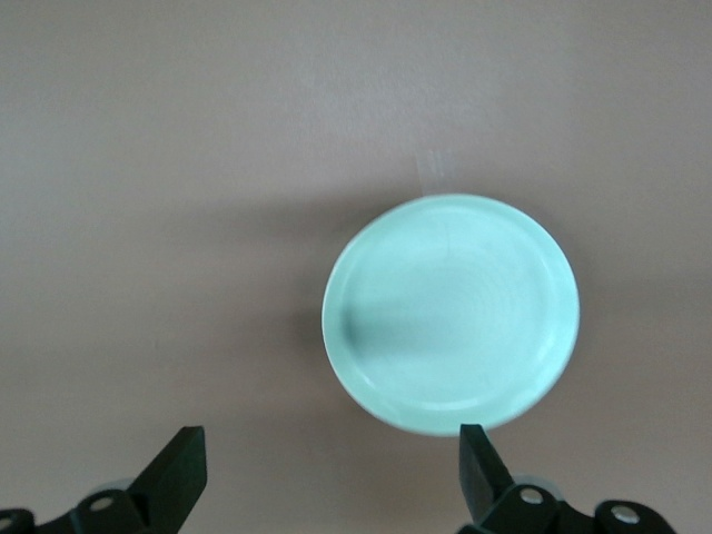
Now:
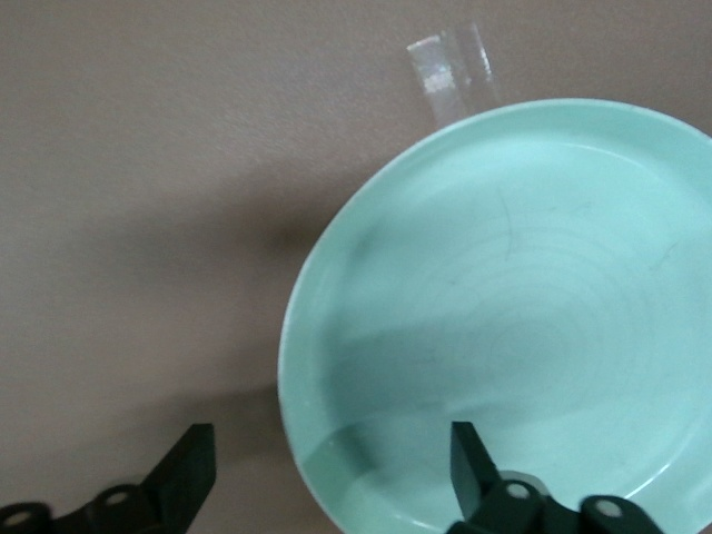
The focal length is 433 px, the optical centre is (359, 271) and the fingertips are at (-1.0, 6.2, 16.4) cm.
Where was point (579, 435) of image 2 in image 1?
[467, 360]
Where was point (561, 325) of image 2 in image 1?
[466, 301]
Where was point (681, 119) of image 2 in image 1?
[536, 220]
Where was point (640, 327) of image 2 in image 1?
[505, 310]
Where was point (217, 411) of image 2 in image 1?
[280, 315]
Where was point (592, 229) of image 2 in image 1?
[488, 256]
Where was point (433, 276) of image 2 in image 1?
[407, 264]
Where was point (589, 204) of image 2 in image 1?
[488, 243]
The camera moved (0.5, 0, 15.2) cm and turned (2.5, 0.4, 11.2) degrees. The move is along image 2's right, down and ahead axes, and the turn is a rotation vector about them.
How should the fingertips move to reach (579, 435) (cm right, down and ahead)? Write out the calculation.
In image 1: (467, 360)
Lens distortion: small
With the camera's turn undone = (467, 360) rotated by (-2.5, -0.4, -11.2) degrees = (482, 357)
Disparity in x = 482 − 579 = -97 px
Pixels from centre = 482 − 359 = 123 px
Depth = (focal length × move right − pixels from centre × move ahead) ÷ disparity = (433 × 0.5 − 123 × 15.2) ÷ (-97) = (216.5 − 1869.6) ÷ (-97) = -1653.1 ÷ (-97) = 17.0 cm
Right of the camera = (x − centre x) × depth ÷ focal length = (579 − 359) × 17.0 ÷ 433 = 8.6 cm
Down from the camera = (y − centre y) × depth ÷ focal length = (435 − 271) × 17.0 ÷ 433 = 6.4 cm
From the fingertips = (right, down, depth) − fingertips = (8.6, 6.4, 17.0) − (-1.0, 6.2, 16.4) = (9.6, 0.2, 0.6) cm
Between the fingers? no
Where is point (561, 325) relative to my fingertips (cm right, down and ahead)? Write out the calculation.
In image 1: (466, 301)
Lens distortion: small
With the camera's turn undone = (466, 301) rotated by (-2.5, -0.4, -11.2) degrees = (469, 299)
Disparity in x = 469 − 561 = -92 px
Pixels from centre = 469 − 359 = 110 px
Depth = (focal length × move right − pixels from centre × move ahead) ÷ disparity = (433 × 0.5 − 110 × 15.2) ÷ (-92) = (216.5 − 1672) ÷ (-92) = -1455.5 ÷ (-92) = 15.8 cm
Right of the camera = (x − centre x) × depth ÷ focal length = (561 − 359) × 15.8 ÷ 433 = 7.4 cm
Down from the camera = (y − centre y) × depth ÷ focal length = (325 − 271) × 15.8 ÷ 433 = 2.0 cm
From the fingertips = (right, down, depth) − fingertips = (7.4, 2.0, 15.8) − (-1.0, 6.2, 16.4) = (8.4, -4.2, -0.6) cm
Between the fingers? no
